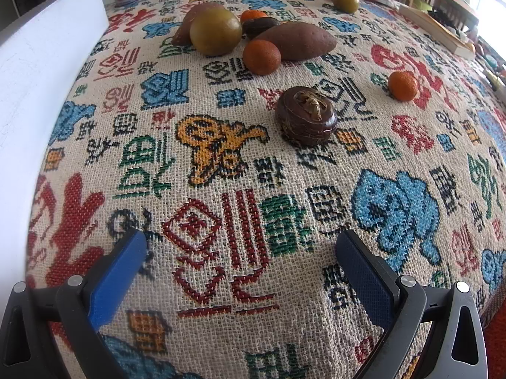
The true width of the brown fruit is 4.0 cm.
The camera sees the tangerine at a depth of 15.9 cm.
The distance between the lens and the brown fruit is 13.0 cm.
